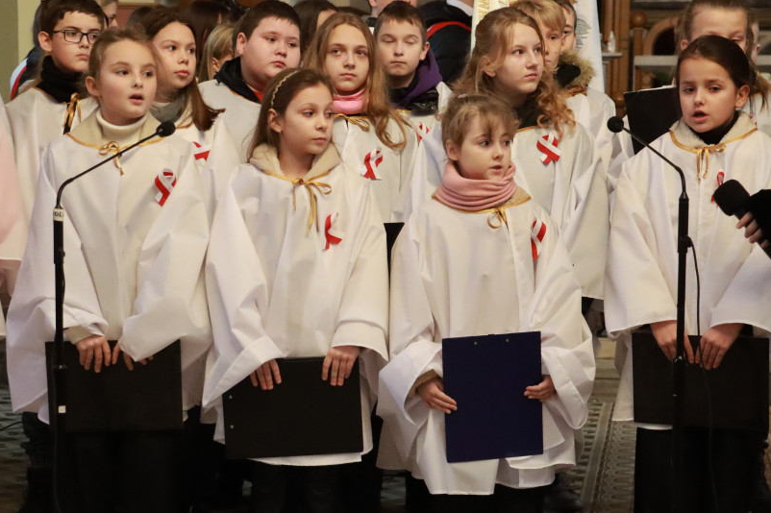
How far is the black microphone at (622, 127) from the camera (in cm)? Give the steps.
Opposite edges: (609, 118), (687, 195)
Real size across the line of sight ≈ 28.9 cm
Size in the image = sqrt((687 - 609)^2 + (195 - 118)^2) = 110 px
Focal length ≈ 2410 px
Depth = focal length * real size / size in the image = 2410 * 28.9 / 110 = 633.2 cm
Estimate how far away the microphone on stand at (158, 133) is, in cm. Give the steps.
Opposite edges: (53, 215), (173, 123)
Real size across the line of sight ≈ 41.2 cm
Size in the image = sqrt((173 - 53)^2 + (215 - 123)^2) = 151 px
Depth = focal length * real size / size in the image = 2410 * 41.2 / 151 = 657.6 cm
